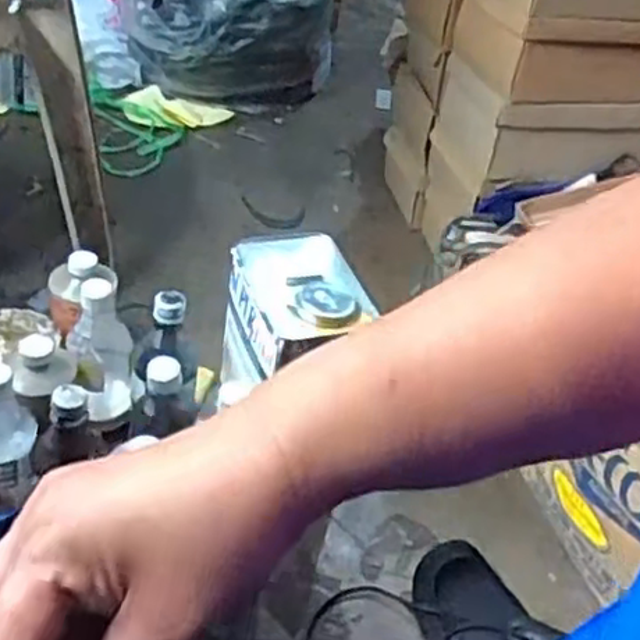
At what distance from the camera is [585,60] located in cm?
103.3

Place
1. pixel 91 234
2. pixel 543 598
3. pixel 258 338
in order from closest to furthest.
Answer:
1. pixel 258 338
2. pixel 543 598
3. pixel 91 234

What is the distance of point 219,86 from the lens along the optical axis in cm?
155.6

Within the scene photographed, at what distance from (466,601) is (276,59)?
1038 millimetres

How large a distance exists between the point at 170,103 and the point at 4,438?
0.891 metres

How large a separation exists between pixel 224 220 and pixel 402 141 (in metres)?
0.304

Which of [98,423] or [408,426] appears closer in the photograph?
[408,426]

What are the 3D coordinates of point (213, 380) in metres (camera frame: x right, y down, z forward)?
(-0.124, 0.069, 1.031)

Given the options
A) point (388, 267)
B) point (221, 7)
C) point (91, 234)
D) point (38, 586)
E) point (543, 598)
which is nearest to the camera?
point (38, 586)

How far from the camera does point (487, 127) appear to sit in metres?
1.087

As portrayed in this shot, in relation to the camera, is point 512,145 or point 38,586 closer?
point 38,586

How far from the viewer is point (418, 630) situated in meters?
0.857

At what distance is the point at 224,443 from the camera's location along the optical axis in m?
0.300

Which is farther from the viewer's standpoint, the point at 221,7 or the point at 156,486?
the point at 221,7

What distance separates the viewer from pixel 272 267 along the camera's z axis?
0.859m

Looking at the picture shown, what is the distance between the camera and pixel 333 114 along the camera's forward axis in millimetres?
1635

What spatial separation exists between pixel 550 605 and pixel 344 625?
0.230 metres

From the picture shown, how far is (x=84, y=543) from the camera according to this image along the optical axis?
27.4 centimetres

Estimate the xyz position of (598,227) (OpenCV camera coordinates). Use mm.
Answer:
(97, -33, 310)

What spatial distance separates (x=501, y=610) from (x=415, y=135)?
27.91 inches

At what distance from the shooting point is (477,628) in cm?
82.2

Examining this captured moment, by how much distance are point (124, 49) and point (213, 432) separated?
4.490 feet

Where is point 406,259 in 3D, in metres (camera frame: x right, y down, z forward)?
(0.129, -0.091, 1.309)
